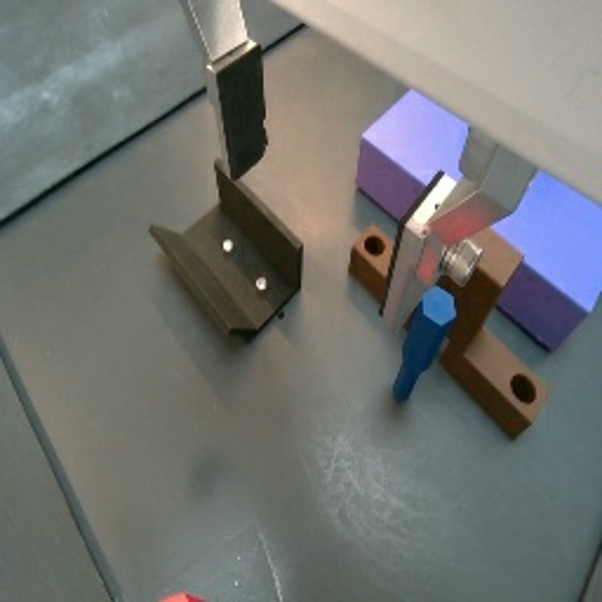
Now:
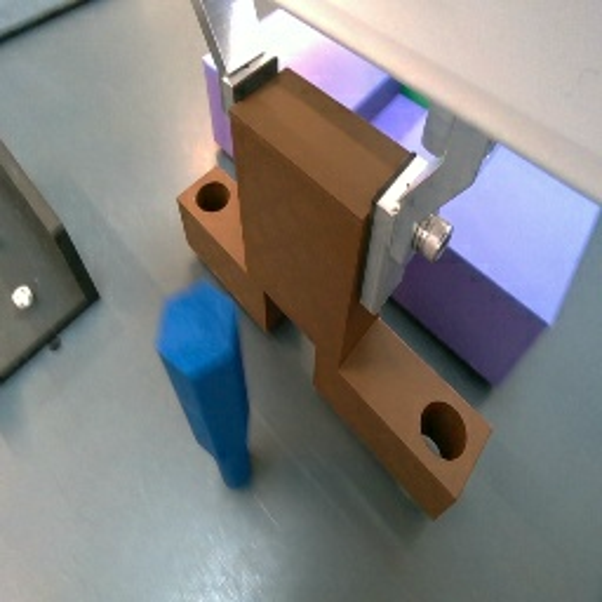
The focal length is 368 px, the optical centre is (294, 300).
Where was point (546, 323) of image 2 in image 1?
[588, 312]
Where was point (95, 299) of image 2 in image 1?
[297, 291]
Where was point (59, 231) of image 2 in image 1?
[301, 248]
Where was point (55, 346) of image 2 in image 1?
[280, 315]
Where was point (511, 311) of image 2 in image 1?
[566, 305]
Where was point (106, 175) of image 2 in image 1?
[286, 205]
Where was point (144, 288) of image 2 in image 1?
[327, 282]
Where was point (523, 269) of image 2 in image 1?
[574, 281]
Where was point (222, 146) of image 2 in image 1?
[361, 188]
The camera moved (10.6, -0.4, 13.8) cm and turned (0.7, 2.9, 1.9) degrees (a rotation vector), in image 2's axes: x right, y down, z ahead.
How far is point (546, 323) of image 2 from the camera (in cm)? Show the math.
Same point in image 1: (588, 312)
Lens distortion: small
With the camera's turn undone = (588, 312) rotated by (-0.7, -2.9, -1.9) degrees = (559, 307)
Shift in y = 307 - 323 = -16 px
Pixels from centre = 307 - 300 = 7 px
Depth = (focal length * move down - pixels from centre * move ahead) / shift = (368 * (-0.4) - 7 * 13.8) / (-16) = (-147.2 - 96.6) / (-16) = -243.8 / (-16) = 15.2 cm
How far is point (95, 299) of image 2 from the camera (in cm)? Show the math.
Same point in image 1: (297, 291)
Lens distortion: small
With the camera's turn undone = (297, 291) rotated by (-0.7, -2.9, -1.9) degrees = (278, 296)
Shift in x = 278 - 95 = 183 px
Pixels from centre = 278 - 294 = -16 px
Depth = (focal length * move right - pixels from centre * move ahead) / shift = (368 * 10.6 - (-16) * 13.8) / 183 = (3900.8 - (-220.8)) / 183 = 4121.6 / 183 = 22.5 cm
